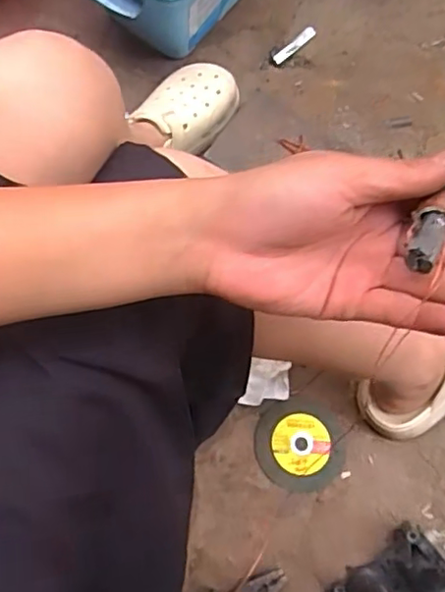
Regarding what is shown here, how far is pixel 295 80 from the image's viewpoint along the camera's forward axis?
81.9cm

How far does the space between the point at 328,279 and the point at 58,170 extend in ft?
0.521

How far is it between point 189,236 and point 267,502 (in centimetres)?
50.5

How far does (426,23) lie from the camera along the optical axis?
0.818m

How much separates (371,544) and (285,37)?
64.9 cm

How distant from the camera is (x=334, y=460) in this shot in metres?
0.715

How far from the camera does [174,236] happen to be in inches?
10.98

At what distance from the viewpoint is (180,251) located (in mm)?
281

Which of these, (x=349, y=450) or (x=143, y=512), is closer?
(x=143, y=512)

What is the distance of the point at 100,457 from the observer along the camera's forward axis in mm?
363

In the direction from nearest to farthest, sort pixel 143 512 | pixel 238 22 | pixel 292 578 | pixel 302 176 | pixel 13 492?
pixel 302 176 → pixel 13 492 → pixel 143 512 → pixel 292 578 → pixel 238 22

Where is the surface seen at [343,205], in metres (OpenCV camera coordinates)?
(0.053, -0.040, 0.265)

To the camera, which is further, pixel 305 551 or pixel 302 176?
pixel 305 551

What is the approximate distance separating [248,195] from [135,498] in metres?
0.235

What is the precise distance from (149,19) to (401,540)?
66.8 cm

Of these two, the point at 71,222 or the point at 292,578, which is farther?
the point at 292,578

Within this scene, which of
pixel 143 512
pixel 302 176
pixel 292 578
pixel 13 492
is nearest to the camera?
pixel 302 176

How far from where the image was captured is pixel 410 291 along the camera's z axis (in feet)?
0.934

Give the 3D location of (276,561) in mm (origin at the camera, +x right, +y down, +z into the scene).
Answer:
(58, 287, 691)

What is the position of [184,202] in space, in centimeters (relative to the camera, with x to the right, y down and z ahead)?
(-1.8, -4.3, 27.9)

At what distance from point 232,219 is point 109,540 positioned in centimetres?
24.8

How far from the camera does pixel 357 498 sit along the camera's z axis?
28.02 inches

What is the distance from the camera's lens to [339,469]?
2.338ft
